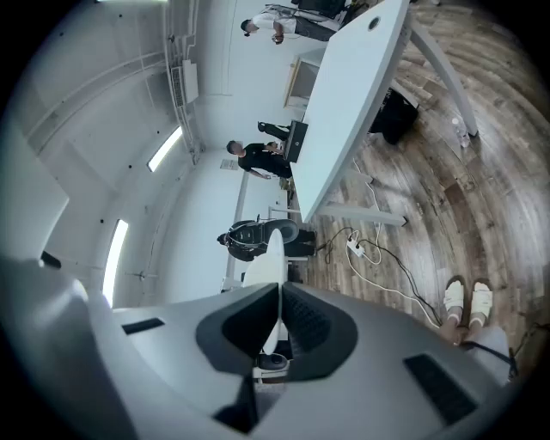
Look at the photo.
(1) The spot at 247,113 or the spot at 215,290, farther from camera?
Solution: spot at 247,113
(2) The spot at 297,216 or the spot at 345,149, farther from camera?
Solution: spot at 297,216
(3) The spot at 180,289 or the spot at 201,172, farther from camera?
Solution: spot at 201,172
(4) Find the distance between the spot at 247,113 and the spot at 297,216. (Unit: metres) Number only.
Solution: 2.81
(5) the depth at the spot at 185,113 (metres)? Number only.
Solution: 2.14
